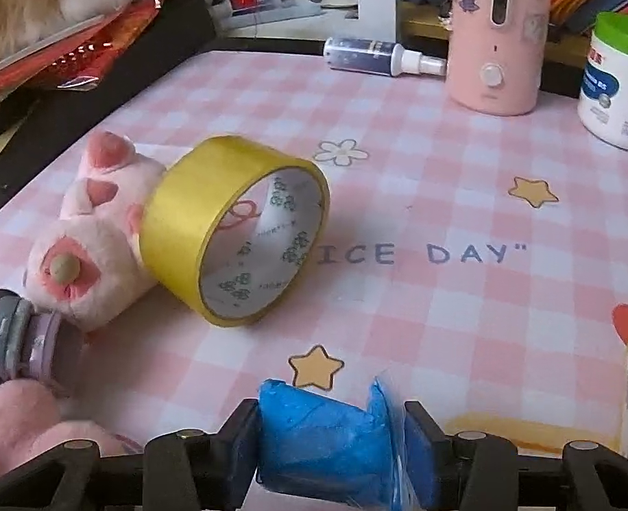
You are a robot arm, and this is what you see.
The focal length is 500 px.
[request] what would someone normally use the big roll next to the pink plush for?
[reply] taping things, like sealing boxes
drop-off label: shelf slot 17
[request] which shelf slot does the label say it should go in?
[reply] it should go in shelf slot 17.
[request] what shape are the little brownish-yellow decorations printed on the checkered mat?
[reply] they're shaped like five-pointed stars.
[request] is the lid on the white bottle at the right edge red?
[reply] no, it's green
[request] Work out how far the pink dispenser at (x=498, y=21) is from the camera's viewpoint. Give it in metres.
[reply] Roughly 0.356 meters.
[request] Depth estimate for the blue plastic-wrapped roll at (x=326, y=446), please. Give it in metres.
[reply] Roughly 0.119 meters.
